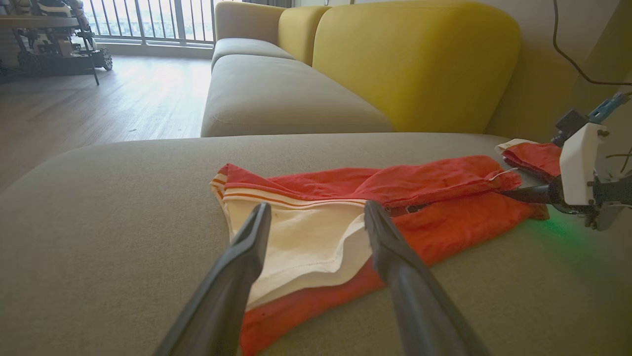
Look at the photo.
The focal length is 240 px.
The spot at pixel column 188, row 86 sits 1999 mm from the camera.
The spot at pixel column 161, row 143 is more remote from the camera than the spot at pixel column 465, row 256 by 147 mm.
The spot at pixel column 422, row 302 is at a depth of 62 mm.
The spot at pixel column 514, row 201 sits 310 mm from the camera.
